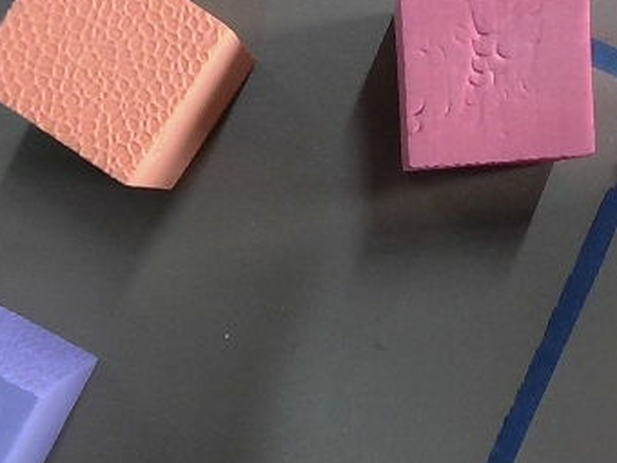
Camera distance of the point at (135, 229), in centimetres? Digits only.
33.3
How far is the point at (124, 349) from where the picture was taken, in centimetres? Digits only.
33.5
Camera distance of the point at (44, 384), in centimetres? Digits only.
28.8
Please tell me the depth of the point at (374, 195) as seen from the camera. Use centimetres. Digits only.
32.5
For this image, determine the depth of the point at (171, 182). Use centimetres. Digits only.
32.3
Need depth of the point at (509, 427) from the camera. Use centimetres. Digits only.
32.4
I'd like the distance from the camera to the point at (391, 235). Use centimetres. Digits only.
32.5
